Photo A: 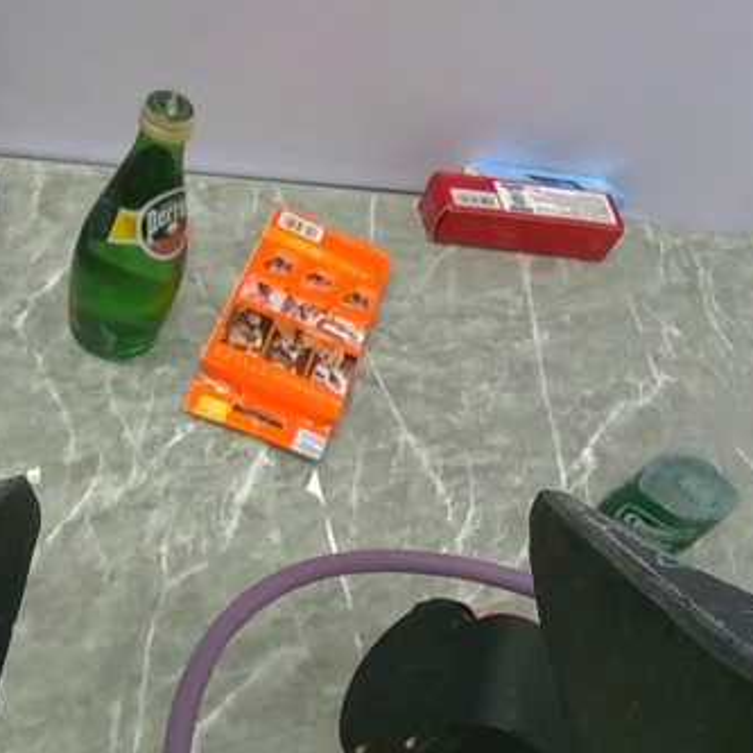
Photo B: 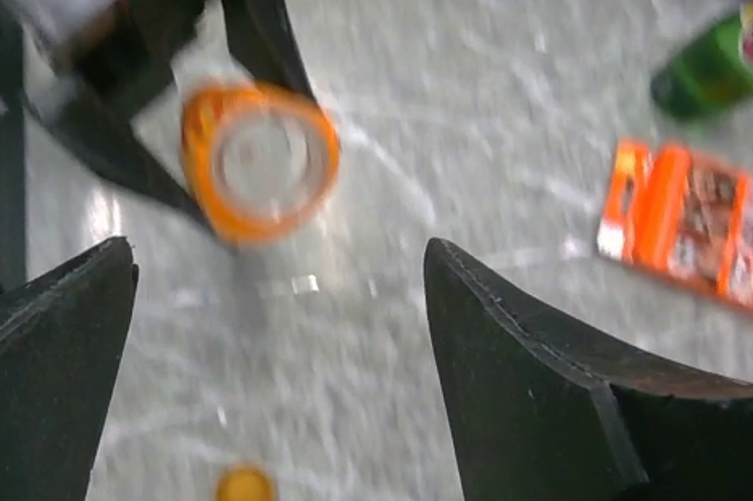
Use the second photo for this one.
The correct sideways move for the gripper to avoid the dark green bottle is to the left.
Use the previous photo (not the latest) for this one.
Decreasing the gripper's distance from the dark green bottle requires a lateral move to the left.
